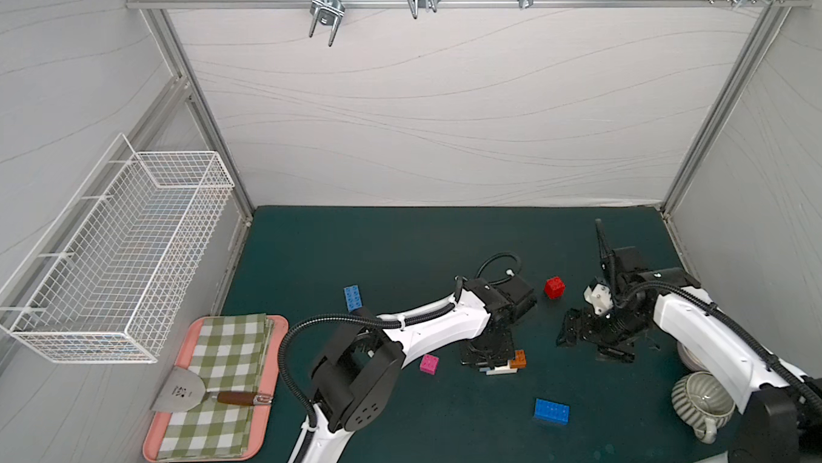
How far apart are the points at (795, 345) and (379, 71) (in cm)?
96.2
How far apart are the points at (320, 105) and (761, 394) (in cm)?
97.1
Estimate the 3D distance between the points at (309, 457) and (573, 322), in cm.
47.8
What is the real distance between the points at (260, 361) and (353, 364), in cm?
48.0
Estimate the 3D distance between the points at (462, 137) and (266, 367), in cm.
69.9
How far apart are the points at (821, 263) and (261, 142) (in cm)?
120.7
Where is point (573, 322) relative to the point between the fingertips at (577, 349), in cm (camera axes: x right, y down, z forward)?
-2.8, -6.4, -6.8
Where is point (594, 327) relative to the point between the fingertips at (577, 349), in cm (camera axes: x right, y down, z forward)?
0.3, -5.8, -8.6
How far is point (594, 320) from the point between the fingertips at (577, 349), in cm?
10.5
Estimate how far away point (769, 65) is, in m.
0.92
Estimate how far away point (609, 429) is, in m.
0.89
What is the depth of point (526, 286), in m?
0.76
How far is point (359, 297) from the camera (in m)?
1.04
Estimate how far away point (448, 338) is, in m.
0.61
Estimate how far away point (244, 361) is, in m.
0.94
